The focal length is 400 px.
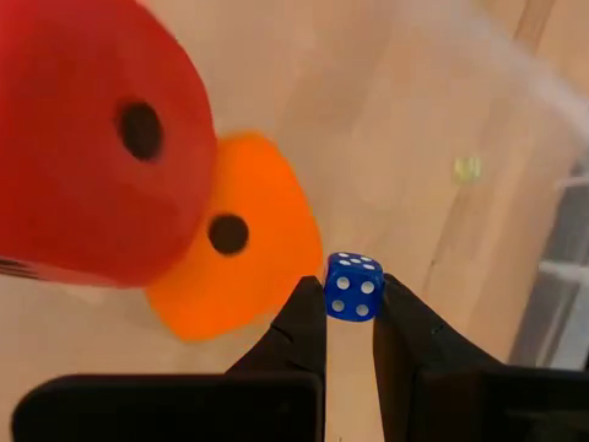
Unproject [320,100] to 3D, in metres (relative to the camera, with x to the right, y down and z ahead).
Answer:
(0.019, -0.086, 0.281)

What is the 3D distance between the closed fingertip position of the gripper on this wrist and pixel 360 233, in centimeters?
18.3

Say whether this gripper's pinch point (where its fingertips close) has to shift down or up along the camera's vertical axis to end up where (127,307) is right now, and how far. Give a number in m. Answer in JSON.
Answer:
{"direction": "down", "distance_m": 0.033}

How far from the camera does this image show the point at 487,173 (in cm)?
32.0

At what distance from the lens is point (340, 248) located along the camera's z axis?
284 mm

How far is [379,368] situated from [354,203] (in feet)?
0.726

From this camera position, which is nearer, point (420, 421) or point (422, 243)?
point (420, 421)

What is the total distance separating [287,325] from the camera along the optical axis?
0.247ft

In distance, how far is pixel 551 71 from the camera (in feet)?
1.111

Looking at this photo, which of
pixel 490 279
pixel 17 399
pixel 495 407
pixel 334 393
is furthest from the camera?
pixel 490 279

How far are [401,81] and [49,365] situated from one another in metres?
0.303

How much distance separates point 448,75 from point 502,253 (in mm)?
151

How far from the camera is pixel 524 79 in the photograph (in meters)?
0.331

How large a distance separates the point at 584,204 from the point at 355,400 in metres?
0.266

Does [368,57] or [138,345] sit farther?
[368,57]

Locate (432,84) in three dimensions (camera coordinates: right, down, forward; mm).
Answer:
(107, -106, 306)

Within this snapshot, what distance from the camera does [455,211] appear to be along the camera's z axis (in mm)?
312

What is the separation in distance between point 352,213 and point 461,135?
0.371 ft

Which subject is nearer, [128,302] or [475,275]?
[128,302]

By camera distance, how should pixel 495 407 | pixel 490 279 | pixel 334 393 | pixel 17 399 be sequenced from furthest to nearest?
pixel 490 279 → pixel 334 393 → pixel 17 399 → pixel 495 407

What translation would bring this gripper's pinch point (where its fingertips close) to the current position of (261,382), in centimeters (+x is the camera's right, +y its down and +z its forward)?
(-1.4, -0.6, -7.3)

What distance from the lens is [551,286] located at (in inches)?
13.35

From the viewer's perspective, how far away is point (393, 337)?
0.232 feet

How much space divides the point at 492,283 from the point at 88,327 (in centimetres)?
29.9

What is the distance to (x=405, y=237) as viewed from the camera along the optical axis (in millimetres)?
299

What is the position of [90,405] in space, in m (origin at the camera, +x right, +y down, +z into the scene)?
(-0.019, 0.017, 0.036)

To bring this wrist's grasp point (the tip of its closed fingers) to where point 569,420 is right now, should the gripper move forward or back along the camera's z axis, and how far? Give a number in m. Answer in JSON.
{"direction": "back", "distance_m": 0.074}
